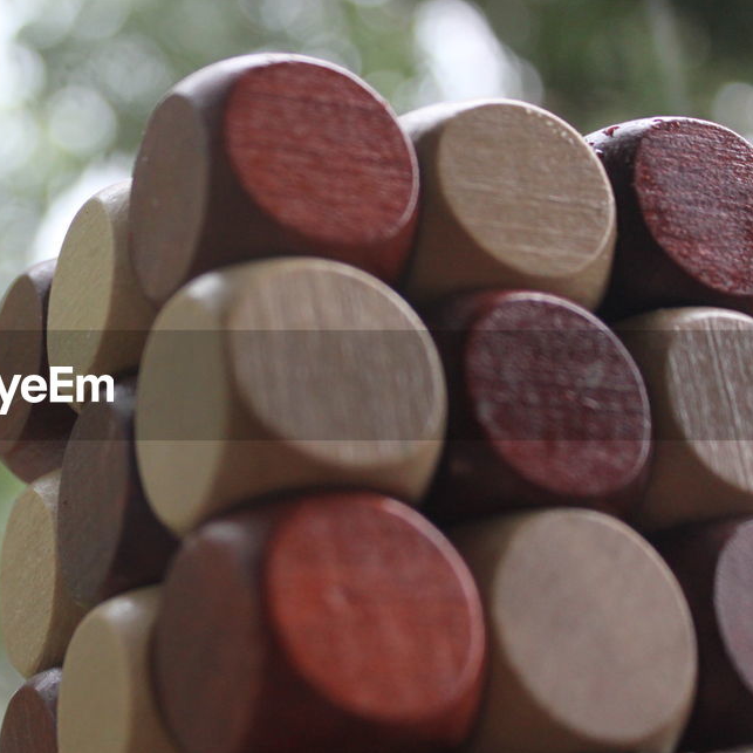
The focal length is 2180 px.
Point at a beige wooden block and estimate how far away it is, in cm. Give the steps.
Pixel: (285, 389)
Endpoints: (135, 417), (440, 362)
Size in pixels = √((440 − 135)² + (417 − 362)²) = 310 px
True size ≈ 2.3 cm
Distance from the camera = focal length × true size / size in pixels = 2180 × 2.3 / 310 = 16.2 cm
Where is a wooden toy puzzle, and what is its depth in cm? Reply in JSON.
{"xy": [405, 463], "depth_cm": 16.0}
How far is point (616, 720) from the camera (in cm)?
16.2
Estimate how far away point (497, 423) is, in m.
0.165
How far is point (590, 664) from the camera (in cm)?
16.2
